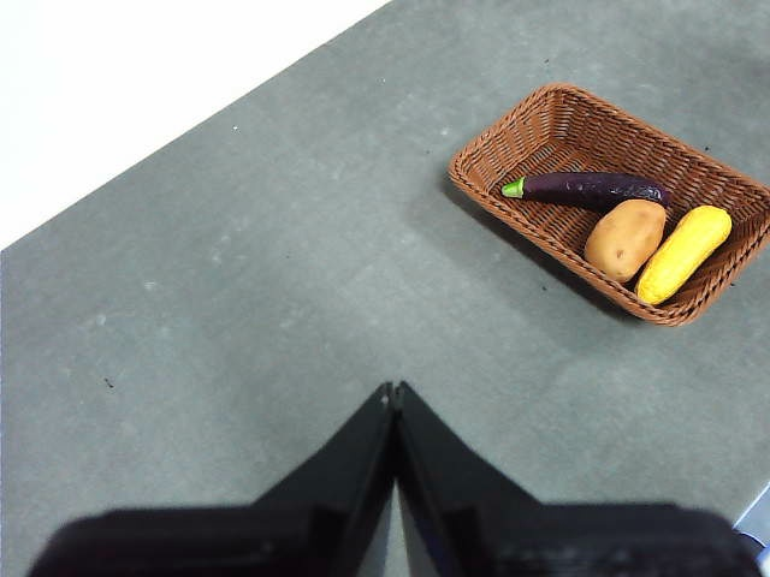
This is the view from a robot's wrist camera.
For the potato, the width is 0.058 m.
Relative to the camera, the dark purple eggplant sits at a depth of 0.581 m.
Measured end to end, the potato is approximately 0.086 m.
